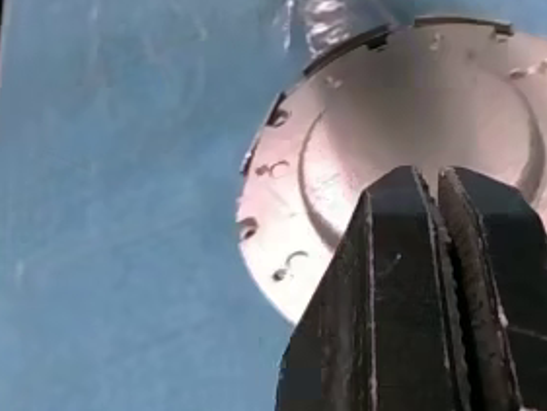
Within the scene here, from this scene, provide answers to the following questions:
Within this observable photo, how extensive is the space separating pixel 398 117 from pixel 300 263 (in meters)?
0.047

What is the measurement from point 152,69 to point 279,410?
0.242 metres

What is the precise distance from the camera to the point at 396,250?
0.076 metres

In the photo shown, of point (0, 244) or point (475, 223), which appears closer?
point (475, 223)

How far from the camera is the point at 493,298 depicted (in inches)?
2.69

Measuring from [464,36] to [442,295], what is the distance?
0.139 metres

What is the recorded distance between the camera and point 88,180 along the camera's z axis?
0.899 ft

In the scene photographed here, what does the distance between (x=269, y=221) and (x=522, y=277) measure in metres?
0.115

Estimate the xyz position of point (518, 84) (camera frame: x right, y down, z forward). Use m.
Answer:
(0.060, -0.029, 0.182)

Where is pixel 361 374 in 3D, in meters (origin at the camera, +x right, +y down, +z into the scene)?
(0.007, 0.014, 0.064)

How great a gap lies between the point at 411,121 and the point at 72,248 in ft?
0.423

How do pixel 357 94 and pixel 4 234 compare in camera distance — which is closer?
pixel 357 94

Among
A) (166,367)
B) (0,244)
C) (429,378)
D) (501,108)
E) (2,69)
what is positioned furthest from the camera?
(2,69)

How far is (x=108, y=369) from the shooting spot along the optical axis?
0.761 feet

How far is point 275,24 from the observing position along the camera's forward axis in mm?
289

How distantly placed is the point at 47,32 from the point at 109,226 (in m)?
0.116

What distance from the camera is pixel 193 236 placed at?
24.7cm

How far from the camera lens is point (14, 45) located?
1.088 ft

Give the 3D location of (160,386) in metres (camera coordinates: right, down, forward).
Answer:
(-0.030, 0.050, 0.224)

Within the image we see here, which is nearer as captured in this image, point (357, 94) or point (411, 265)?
point (411, 265)

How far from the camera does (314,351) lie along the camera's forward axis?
0.071 meters

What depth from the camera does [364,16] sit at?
0.274 metres

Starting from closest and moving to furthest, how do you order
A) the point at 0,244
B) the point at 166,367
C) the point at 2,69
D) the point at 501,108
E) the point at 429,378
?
1. the point at 429,378
2. the point at 501,108
3. the point at 166,367
4. the point at 0,244
5. the point at 2,69
